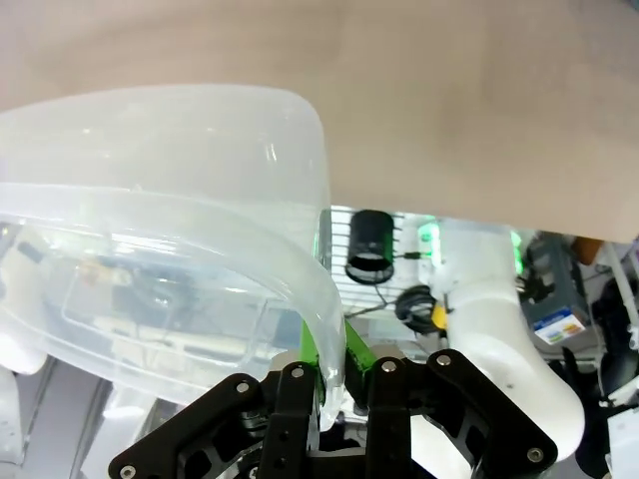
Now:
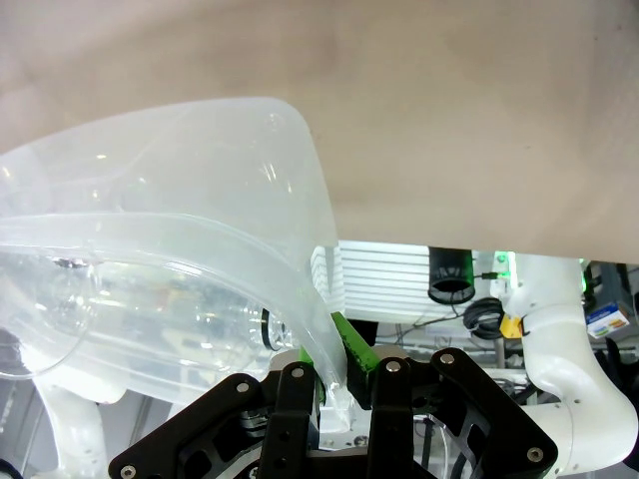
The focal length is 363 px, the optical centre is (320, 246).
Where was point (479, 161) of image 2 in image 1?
[366, 100]
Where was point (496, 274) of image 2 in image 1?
[420, 254]
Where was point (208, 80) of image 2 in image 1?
[109, 30]
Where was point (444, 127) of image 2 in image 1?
[324, 62]
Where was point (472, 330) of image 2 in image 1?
[405, 322]
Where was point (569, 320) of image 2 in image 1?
[497, 297]
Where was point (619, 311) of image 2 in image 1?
[573, 315]
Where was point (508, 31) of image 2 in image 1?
out of view
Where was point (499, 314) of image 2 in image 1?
[431, 304]
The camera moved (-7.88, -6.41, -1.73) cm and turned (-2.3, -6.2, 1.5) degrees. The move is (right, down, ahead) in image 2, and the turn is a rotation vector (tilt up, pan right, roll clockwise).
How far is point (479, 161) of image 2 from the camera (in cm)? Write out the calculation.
Same point in image 1: (366, 100)
Lens distortion: too large to triangulate
Depth ≈ 31.0 cm
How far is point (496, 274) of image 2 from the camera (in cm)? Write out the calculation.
Same point in image 1: (420, 254)
Lens distortion: too large to triangulate
Depth ≈ 58.0 cm
